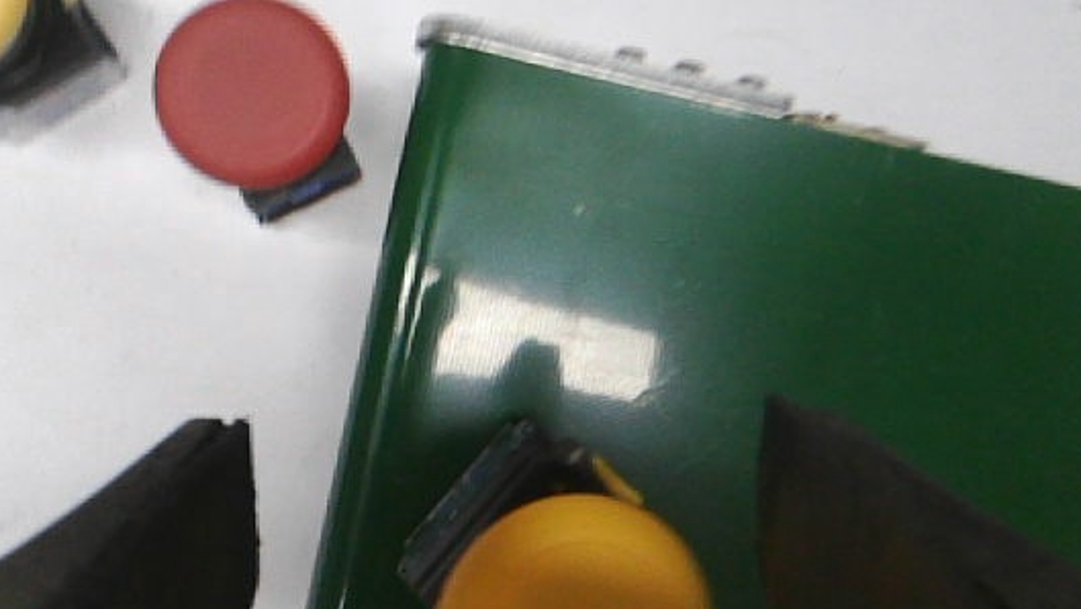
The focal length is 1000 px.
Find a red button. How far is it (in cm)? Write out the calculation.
Position in the image: (252, 88)
Endpoints: (154, 91), (348, 91)
Span in the image = 348 - 154 = 194 px
True span ≈ 3.7 cm
Depth = focal length × true span / span in the image = 1000 × 3.7 / 194 = 19.1 cm
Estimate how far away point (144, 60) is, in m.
0.269
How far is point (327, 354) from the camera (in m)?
0.271
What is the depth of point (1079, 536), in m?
0.220
